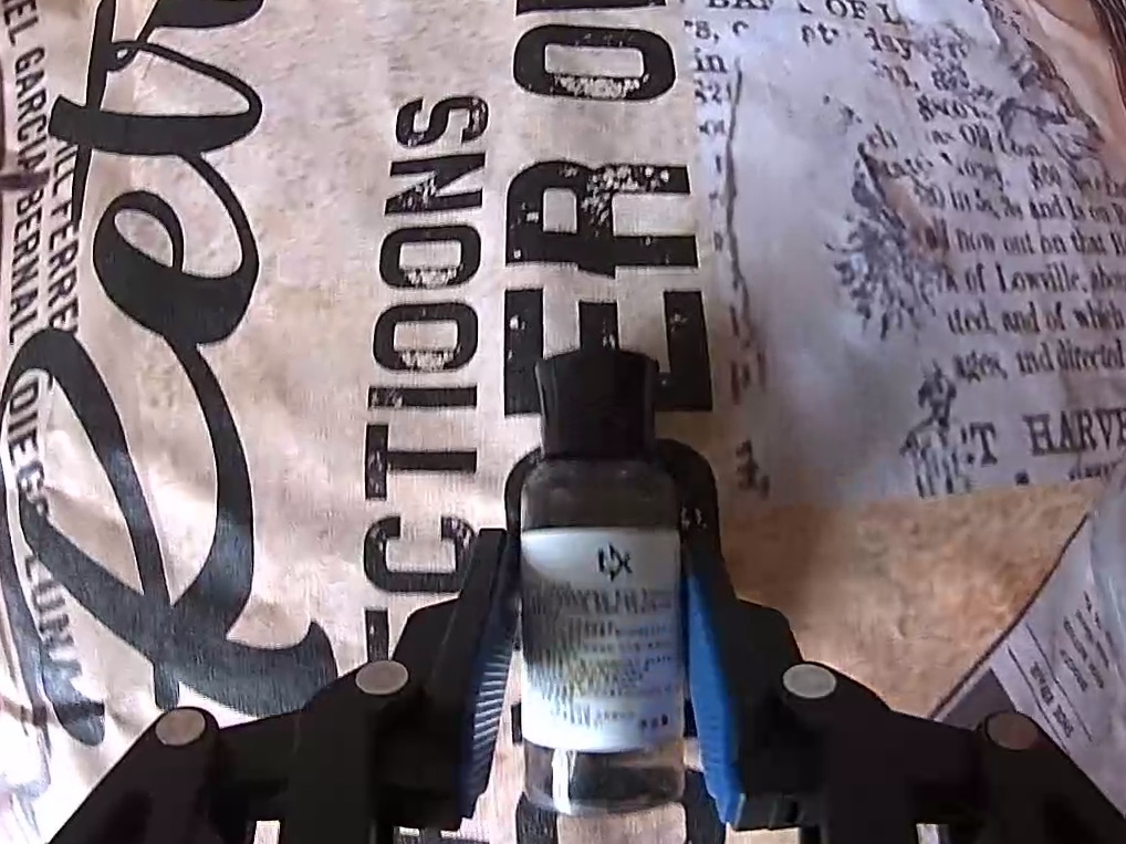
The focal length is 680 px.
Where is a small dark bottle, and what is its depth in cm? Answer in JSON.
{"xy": [604, 685], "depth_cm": 10.1}
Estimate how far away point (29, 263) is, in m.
0.138
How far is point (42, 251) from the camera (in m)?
0.139
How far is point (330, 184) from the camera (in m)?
0.145
